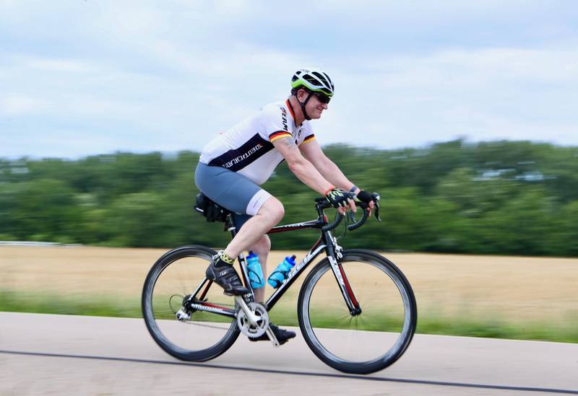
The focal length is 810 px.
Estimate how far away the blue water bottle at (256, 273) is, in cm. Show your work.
Endpoints: (250, 252), (259, 288)
Physical size ≈ 24.5 cm
Size in the image = √((259 - 250)² + (288 - 252)²) = 37 px
Depth = focal length · physical size / size in the image = 810 · 24.5 / 37 = 536.4 cm
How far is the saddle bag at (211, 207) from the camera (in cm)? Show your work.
Endpoints: (195, 199), (226, 220)
Physical size ≈ 25.2 cm
Size in the image = √((226 - 195)² + (220 - 199)²) = 37 px
Depth = focal length · physical size / size in the image = 810 · 25.2 / 37 = 551.7 cm
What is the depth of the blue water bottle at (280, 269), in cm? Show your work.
Endpoints: (295, 255), (270, 286)
Physical size ≈ 25.4 cm
Size in the image = √((295 - 270)² + (286 - 255)²) = 40 px
Depth = focal length · physical size / size in the image = 810 · 25.4 / 40 = 514.4 cm
